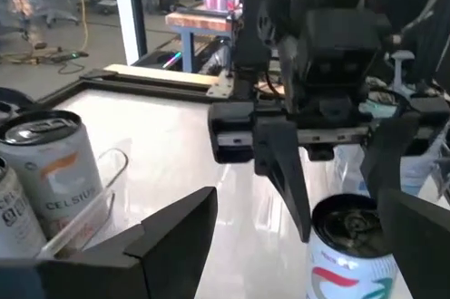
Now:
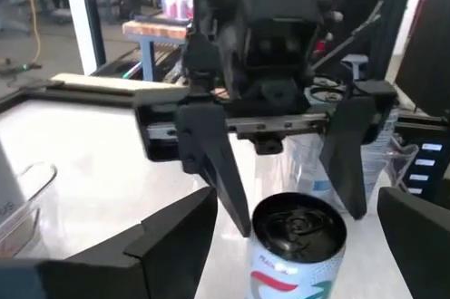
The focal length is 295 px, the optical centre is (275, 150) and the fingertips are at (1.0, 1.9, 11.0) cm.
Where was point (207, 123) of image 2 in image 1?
[281, 138]
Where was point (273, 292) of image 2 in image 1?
[335, 287]
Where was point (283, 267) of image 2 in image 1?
[344, 262]
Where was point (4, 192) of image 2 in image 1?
[88, 177]
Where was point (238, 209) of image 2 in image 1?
[299, 210]
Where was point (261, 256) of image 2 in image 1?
[322, 252]
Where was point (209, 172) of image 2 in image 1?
[277, 177]
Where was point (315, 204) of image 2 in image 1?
[370, 204]
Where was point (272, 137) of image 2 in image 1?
[326, 147]
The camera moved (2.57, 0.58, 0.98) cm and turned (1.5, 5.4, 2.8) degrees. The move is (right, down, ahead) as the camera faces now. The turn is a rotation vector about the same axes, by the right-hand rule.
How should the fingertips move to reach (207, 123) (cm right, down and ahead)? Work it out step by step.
Match in image 1: (281, 138)
Lens distortion: small
Corrected for the turn = (281, 138) rotated by (-1.5, -5.4, -2.8) degrees = (253, 146)
Parallax in x = 253 - 207 = 46 px
Pixels from centre = 253 - 275 = -22 px
Depth = (focal length * move right - pixels from centre * move ahead) / parallax = (295 * 2.57 - (-22) * 0.98) / 46 = (758.15 - (-21.56)) / 46 = 779.71 / 46 = 17.0 cm
Right of the camera = (x - centre x) * depth / focal length = (207 - 275) * 17.0 / 295 = -3.9 cm
Down from the camera = (y - centre y) * depth / focal length = (123 - 150) * 17.0 / 295 = -1.6 cm
From the fingertips = (right, down, depth) - fingertips = (-3.9, -1.6, 17.0) - (1.0, 1.9, 11.0) = (-4.9, -3.5, 6.0) cm
If I closed now, would that point be between the fingertips? no
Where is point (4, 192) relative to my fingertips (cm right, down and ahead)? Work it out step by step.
Match in image 1: (88, 177)
Lens distortion: small
Corrected for the turn = (88, 177) rotated by (-1.5, -5.4, -2.8) degrees = (48, 197)
Parallax in x = 48 - 4 = 44 px
Pixels from centre = 48 - 275 = -227 px
Depth = (focal length * move right - pixels from centre * move ahead) / parallax = (295 * 2.57 - (-227) * 0.98) / 44 = (758.15 - (-222.46)) / 44 = 980.61 / 44 = 22.3 cm
Right of the camera: about -20.8 cm
Down from the camera: about 3.3 cm
From the fingertips = (right, down, depth) - fingertips = (-20.8, 3.3, 22.3) - (1.0, 1.9, 11.0) = (-21.8, 1.4, 11.3) cm
If I closed now, would that point be between the fingertips? no
